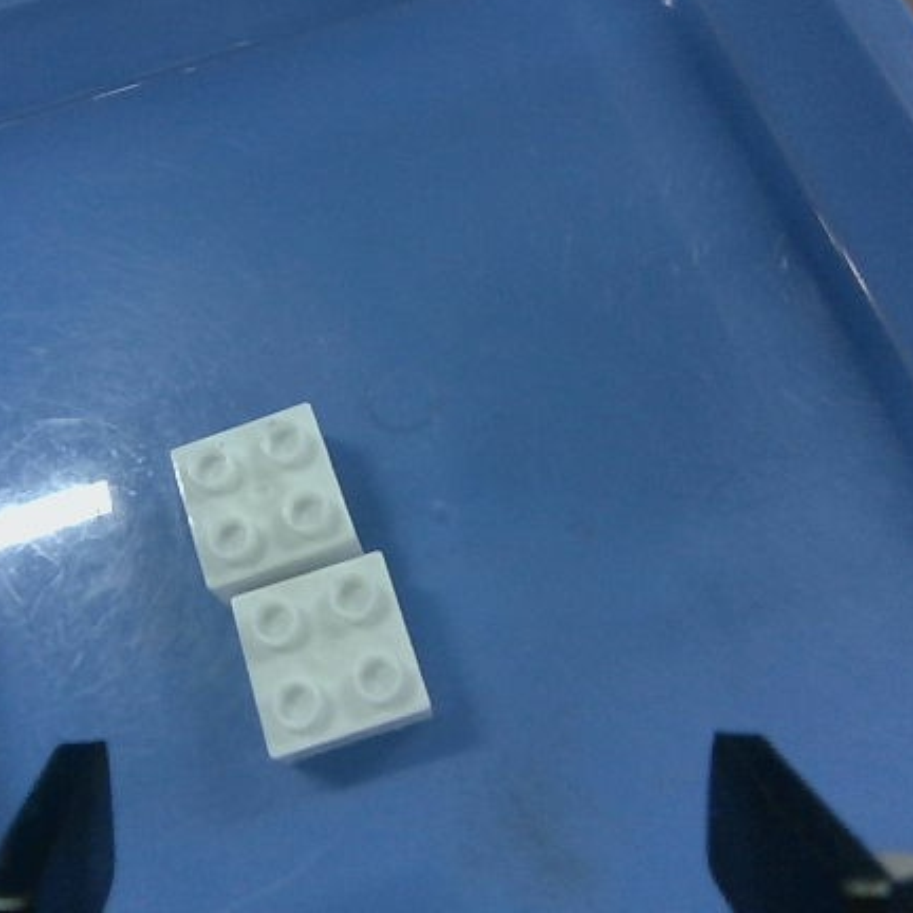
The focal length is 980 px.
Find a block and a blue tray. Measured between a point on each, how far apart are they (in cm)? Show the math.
Block: at (330, 658), depth ≈ 19.0 cm
Blue tray: at (603, 199), depth ≈ 24.1 cm
Gap across the image ≈ 12.0 cm
Depth gap = 24.1 − 19.0 = 5.1 cm
Total distance = √(gap across the image² + depth gap²) = √(12.0² + 5.1²) = 13.0 cm
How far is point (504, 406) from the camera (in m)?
0.22
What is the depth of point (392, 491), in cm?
22.0
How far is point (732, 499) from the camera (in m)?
0.21
